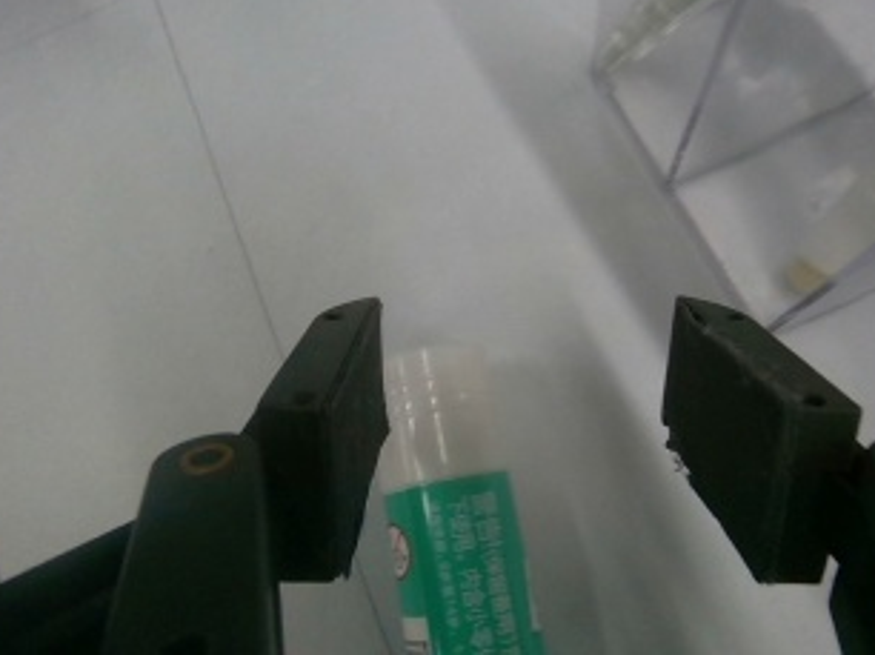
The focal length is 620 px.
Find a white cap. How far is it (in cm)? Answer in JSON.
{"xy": [438, 441], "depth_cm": 11.4}
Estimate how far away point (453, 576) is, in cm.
10.7
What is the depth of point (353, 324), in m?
0.092
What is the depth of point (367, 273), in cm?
15.4
